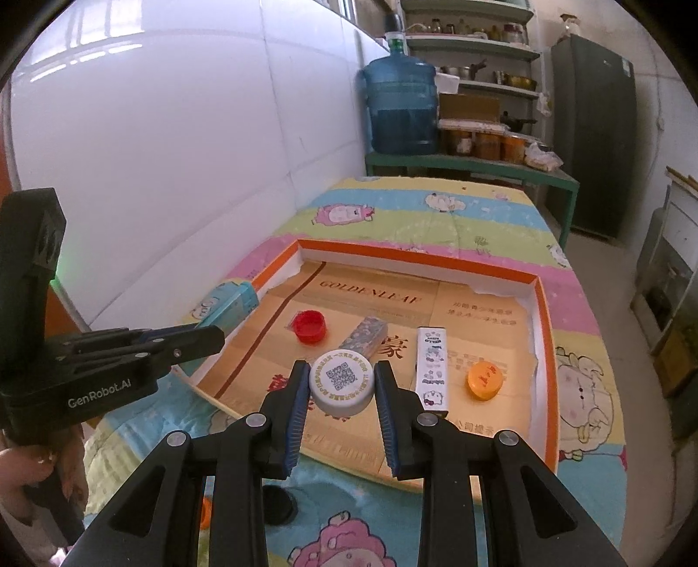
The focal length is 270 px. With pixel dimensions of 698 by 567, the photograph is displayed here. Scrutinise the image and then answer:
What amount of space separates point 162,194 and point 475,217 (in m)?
0.487

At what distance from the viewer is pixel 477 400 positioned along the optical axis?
17.9 centimetres

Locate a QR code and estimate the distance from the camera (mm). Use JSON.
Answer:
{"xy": [341, 380], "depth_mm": 113}

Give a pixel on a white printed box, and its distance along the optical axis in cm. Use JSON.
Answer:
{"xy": [431, 370], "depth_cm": 19.3}

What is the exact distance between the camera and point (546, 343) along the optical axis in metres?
0.180

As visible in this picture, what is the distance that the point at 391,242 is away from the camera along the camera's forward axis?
14.84 inches

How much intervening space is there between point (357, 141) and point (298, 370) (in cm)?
88.2

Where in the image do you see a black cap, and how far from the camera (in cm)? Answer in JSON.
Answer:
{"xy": [273, 505], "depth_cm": 13.1}

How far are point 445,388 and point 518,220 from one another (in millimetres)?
406

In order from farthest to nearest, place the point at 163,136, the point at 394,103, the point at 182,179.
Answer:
1. the point at 394,103
2. the point at 182,179
3. the point at 163,136

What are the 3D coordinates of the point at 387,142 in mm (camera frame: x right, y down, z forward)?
(159, -574, 865)

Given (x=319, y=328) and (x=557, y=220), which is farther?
(x=557, y=220)

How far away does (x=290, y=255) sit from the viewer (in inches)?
13.25

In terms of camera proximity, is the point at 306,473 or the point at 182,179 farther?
the point at 182,179

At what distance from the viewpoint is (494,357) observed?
0.203 metres

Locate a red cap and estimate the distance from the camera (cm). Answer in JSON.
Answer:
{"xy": [310, 326], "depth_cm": 24.6}

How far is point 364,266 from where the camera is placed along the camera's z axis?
32.7 centimetres

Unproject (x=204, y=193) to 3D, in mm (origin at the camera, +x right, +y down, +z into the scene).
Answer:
(-194, -147, 319)

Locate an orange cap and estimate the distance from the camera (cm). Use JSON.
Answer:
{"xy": [484, 381], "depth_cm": 17.8}

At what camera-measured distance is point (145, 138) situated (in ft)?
0.675

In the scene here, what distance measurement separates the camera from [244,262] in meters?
0.390

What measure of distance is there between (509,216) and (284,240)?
0.415 m

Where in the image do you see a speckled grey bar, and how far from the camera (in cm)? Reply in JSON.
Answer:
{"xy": [363, 334], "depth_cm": 21.7}
